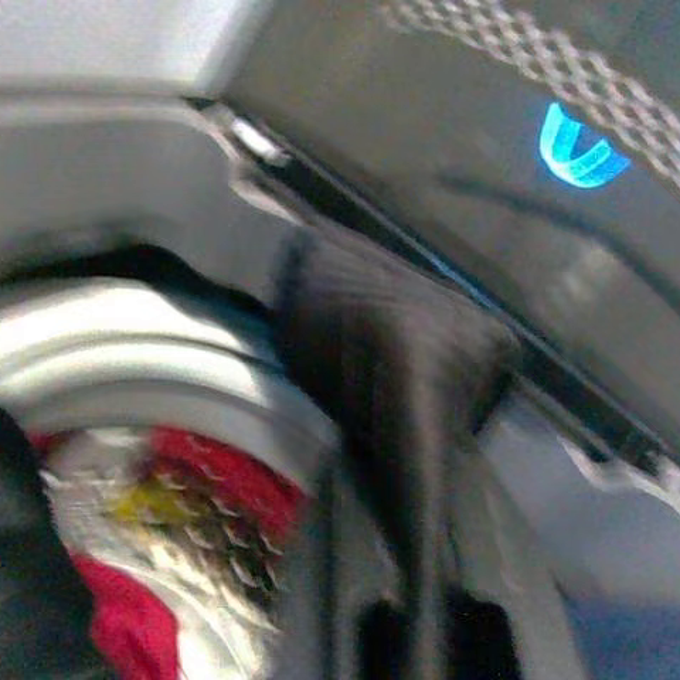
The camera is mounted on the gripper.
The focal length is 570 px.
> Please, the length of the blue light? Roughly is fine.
~50 mm
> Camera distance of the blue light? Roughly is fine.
~329 mm
